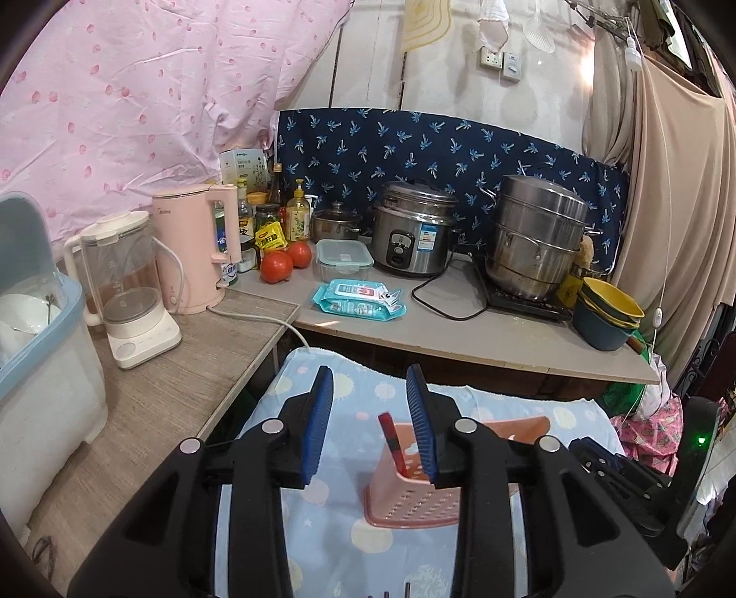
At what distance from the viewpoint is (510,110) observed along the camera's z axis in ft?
2.756

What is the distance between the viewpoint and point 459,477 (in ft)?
0.210

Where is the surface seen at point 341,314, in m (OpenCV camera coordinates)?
(-0.059, 0.035, 0.610)

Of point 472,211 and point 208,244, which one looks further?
point 472,211

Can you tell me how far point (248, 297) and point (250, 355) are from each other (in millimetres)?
194

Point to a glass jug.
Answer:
(123, 285)

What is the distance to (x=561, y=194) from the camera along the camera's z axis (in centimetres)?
54.2

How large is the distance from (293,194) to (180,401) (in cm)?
78.3

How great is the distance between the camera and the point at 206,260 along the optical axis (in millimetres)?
481

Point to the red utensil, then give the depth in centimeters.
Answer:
(391, 439), 15.5 centimeters

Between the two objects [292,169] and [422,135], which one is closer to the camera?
[422,135]

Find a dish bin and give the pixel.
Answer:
(41,340)

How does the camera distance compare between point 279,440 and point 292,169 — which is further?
point 292,169

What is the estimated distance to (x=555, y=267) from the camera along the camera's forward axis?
2.088 ft

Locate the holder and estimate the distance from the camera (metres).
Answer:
(414, 501), 0.209 metres

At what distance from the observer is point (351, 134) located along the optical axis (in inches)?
36.23

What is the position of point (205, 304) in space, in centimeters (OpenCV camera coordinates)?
(-33.2, 1.3, 50.7)

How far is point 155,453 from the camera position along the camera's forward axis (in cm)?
23.0

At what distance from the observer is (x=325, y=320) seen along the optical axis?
0.590 m

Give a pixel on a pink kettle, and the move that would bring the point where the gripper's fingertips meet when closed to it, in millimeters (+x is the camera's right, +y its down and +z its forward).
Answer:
(196, 248), offset (-322, -127, 321)

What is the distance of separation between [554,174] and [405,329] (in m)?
0.846

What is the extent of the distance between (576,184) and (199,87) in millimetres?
1304
